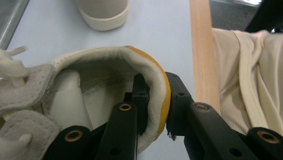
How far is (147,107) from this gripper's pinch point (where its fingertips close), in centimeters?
3.8

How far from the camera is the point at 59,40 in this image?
174 mm

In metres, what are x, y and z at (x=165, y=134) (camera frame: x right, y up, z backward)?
(0.024, -0.055, -0.146)

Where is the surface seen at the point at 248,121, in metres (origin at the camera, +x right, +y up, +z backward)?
(0.150, -0.058, -0.201)

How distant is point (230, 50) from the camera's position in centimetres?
25.2

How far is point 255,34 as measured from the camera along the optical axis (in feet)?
0.929

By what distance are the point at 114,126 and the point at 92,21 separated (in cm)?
14.8

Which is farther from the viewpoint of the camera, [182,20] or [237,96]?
[237,96]

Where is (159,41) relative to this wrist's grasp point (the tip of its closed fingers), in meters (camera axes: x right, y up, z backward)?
(0.013, 0.057, -0.071)

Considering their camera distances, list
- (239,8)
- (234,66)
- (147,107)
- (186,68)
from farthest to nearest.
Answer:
(239,8)
(234,66)
(186,68)
(147,107)

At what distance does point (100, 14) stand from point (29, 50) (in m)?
0.093

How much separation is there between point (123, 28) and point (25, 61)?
11.9cm

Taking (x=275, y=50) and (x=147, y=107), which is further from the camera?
(x=275, y=50)

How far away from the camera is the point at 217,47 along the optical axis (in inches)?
10.01

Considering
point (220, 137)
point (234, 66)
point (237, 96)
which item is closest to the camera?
point (220, 137)

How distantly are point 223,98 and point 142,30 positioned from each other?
0.551ft

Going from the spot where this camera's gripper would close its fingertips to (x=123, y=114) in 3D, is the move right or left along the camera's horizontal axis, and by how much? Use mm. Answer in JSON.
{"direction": "left", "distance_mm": 18}

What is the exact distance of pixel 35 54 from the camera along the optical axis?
6.50 inches

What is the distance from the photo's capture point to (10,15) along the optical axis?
17.6 cm

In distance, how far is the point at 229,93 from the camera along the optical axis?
236 mm

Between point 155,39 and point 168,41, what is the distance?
1.8 cm

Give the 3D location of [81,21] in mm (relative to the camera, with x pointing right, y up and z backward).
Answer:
(-78, 76, -186)

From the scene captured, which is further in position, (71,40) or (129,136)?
(71,40)

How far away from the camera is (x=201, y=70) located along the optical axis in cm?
19.7

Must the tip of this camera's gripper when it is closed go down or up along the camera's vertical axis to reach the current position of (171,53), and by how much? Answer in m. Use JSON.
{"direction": "up", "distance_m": 0.040}

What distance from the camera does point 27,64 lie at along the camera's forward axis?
0.160 meters

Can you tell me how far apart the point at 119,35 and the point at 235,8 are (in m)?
1.132
